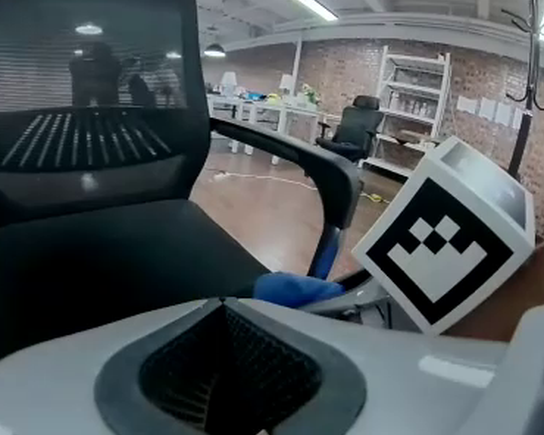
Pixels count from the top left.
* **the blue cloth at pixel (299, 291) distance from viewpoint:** 9 in.
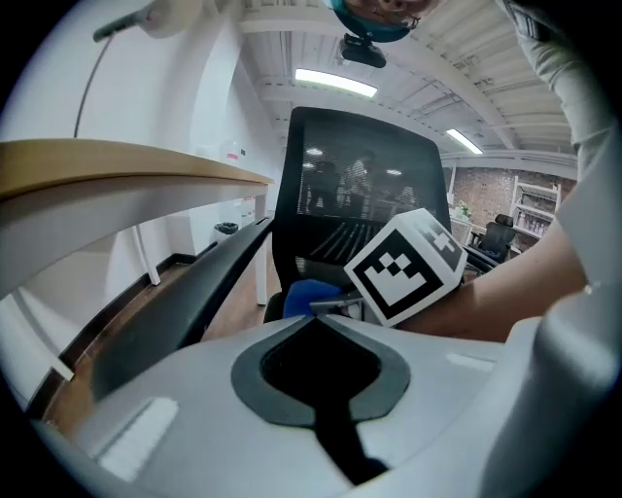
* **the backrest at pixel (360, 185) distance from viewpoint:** 13 in.
